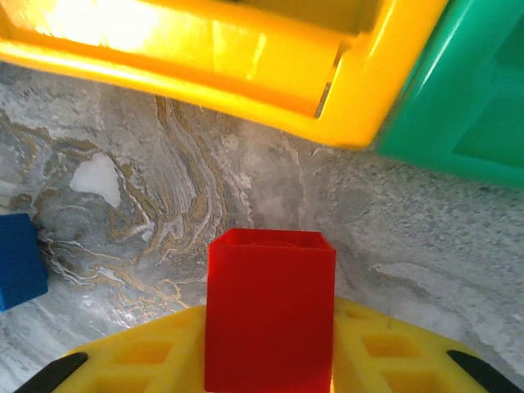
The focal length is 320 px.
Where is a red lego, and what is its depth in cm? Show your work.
Location: (272, 277)
Opposite edges: (206, 309), (333, 314)
Span in the image = sqrt((333 - 206)**2 + (314 - 309)**2) = 127 px
Real span ~ 3.1 cm
Distance = focal length * real span / span in the image = 320 * 3.1 / 127 = 7.8 cm
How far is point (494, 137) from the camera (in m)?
0.071
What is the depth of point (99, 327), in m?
0.125
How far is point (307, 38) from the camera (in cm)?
7.0
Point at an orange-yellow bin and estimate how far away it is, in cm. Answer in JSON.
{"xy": [259, 60], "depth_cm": 7.5}
